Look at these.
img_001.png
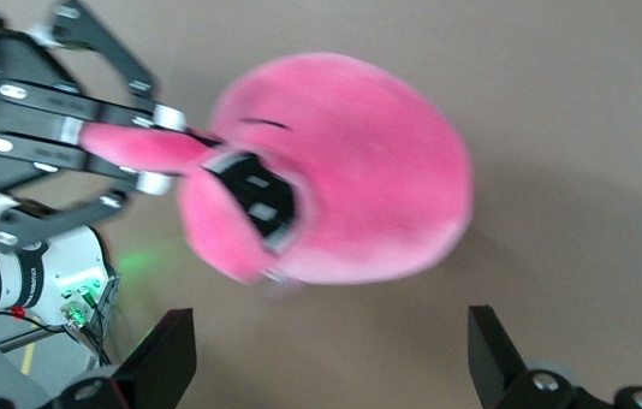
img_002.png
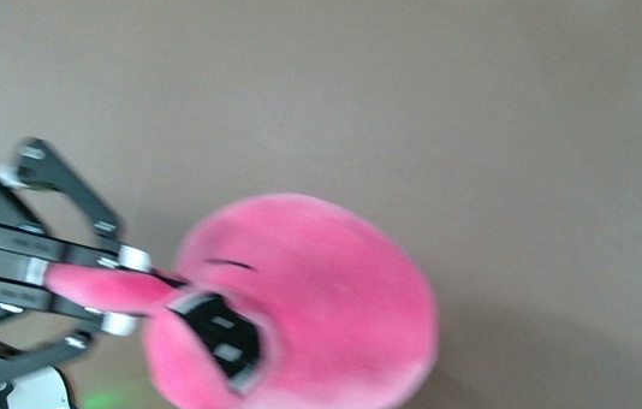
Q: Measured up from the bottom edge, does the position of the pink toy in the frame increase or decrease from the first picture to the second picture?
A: decrease
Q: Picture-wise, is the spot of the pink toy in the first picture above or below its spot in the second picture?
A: above
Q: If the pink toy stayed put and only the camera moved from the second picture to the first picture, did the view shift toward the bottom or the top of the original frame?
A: the bottom
